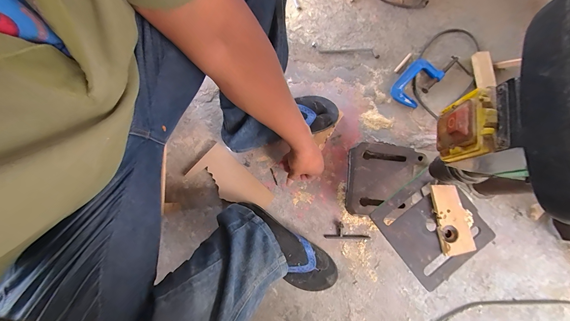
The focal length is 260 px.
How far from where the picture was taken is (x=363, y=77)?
0.691m

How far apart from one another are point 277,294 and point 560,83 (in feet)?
2.020

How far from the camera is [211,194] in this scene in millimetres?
648

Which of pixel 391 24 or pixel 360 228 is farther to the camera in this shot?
pixel 391 24

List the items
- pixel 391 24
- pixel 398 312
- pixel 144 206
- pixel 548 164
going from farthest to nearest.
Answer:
pixel 391 24, pixel 398 312, pixel 144 206, pixel 548 164

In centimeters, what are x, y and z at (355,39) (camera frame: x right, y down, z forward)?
(19.5, -33.6, 71.4)

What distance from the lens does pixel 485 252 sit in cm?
60.8

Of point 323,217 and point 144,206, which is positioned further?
point 323,217

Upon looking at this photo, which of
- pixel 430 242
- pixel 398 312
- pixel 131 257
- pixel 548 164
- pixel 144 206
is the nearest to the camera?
pixel 548 164

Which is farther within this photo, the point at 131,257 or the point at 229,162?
the point at 229,162

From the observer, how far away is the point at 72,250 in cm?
27.6

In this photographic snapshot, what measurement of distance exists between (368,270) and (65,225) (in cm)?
58.7

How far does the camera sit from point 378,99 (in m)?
0.680

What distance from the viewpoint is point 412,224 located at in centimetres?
45.3

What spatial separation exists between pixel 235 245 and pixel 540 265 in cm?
70.9

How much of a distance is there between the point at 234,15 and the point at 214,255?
0.348 meters

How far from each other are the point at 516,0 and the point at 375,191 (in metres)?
0.669

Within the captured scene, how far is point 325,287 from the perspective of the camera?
59.0 cm

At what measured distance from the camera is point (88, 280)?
0.268 meters

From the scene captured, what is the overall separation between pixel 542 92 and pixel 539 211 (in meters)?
0.674

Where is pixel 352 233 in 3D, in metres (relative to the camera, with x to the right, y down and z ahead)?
(0.164, 0.178, 0.629)

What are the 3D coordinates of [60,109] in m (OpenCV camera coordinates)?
(-0.169, -0.038, 0.193)

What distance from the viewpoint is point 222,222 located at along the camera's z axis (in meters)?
0.494
